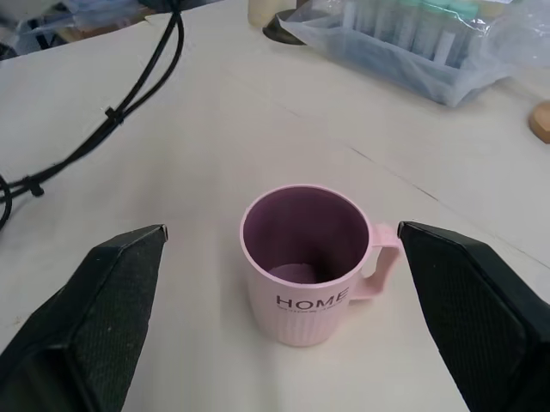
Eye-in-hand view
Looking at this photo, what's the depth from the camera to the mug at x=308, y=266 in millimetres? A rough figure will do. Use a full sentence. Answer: The mug at x=308, y=266 sits 268 millimetres from the camera.
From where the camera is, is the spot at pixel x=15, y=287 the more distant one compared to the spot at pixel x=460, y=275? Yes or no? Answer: yes
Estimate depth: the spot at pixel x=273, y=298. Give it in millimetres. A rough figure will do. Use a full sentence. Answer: In camera coordinates, the spot at pixel x=273, y=298 has a depth of 194 millimetres.
